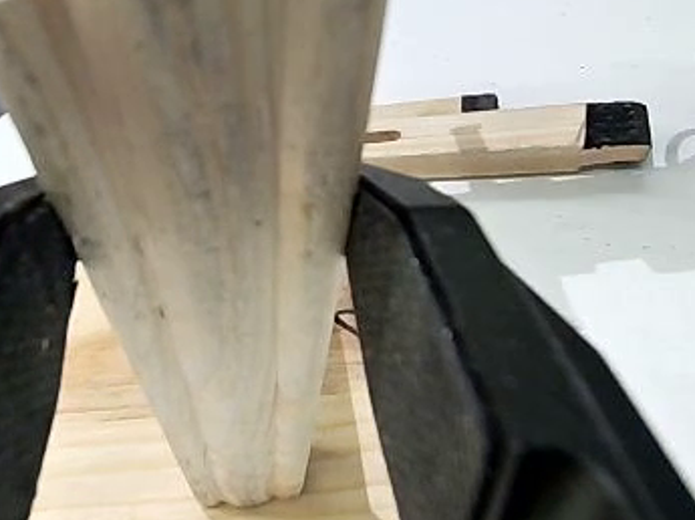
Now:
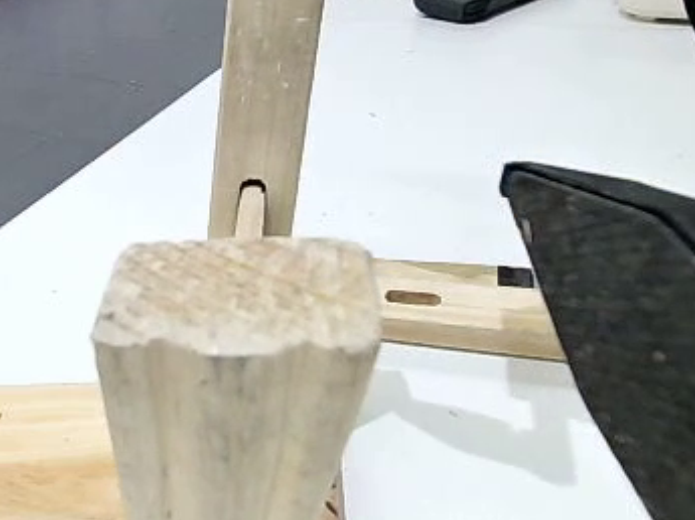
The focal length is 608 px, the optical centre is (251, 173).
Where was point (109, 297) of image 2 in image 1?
moved
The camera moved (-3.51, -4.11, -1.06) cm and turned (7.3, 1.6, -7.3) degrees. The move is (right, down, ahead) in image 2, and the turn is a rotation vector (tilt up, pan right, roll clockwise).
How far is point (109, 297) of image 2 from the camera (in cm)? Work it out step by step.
Match in image 1: it moved, so can't triangulate
Depth: about 9.6 cm
